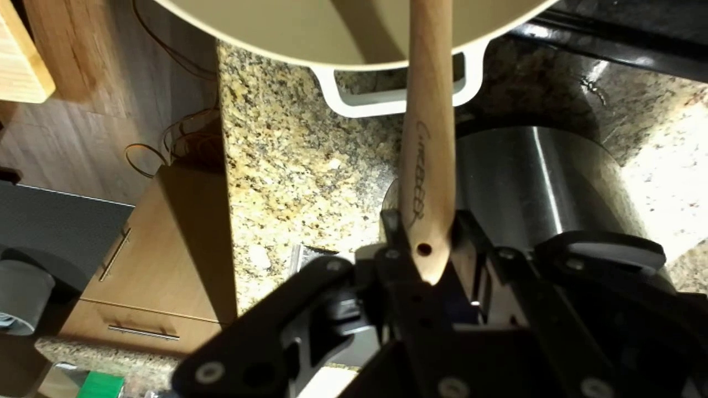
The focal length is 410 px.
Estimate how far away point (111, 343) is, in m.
1.169
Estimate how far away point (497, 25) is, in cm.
17.0
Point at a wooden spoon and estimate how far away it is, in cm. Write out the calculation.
Position in the image: (429, 121)
Edges: (401, 142), (454, 142)
Size in the image = 454 − 401 = 53 px
Physical size ≈ 2.2 cm
Depth = focal length × physical size ÷ size in the image = 410 × 2.2 ÷ 53 = 17.0 cm
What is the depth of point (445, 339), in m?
0.083
